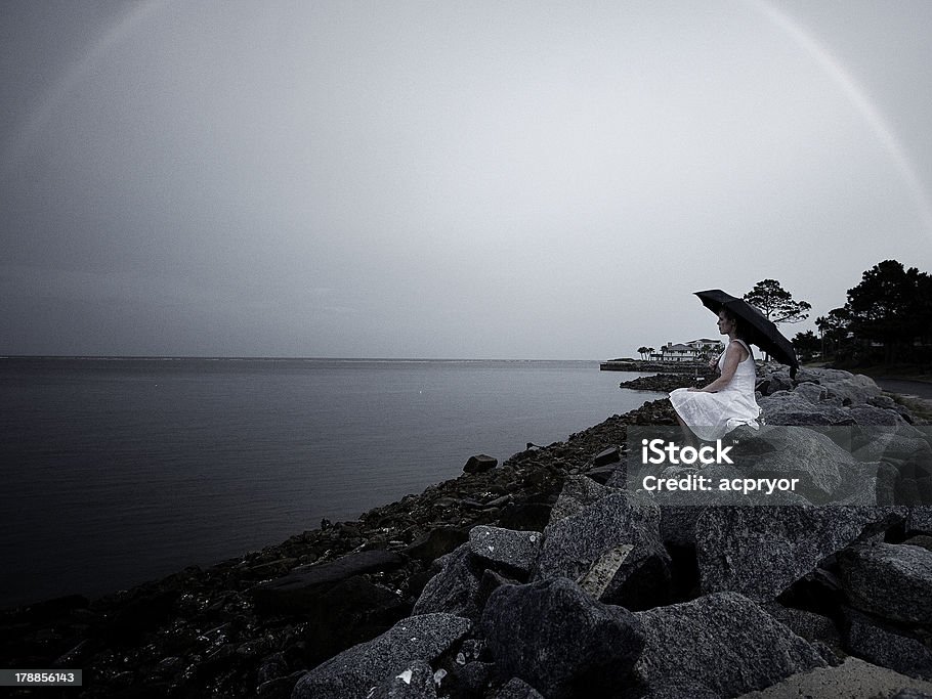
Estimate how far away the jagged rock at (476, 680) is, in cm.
320.5
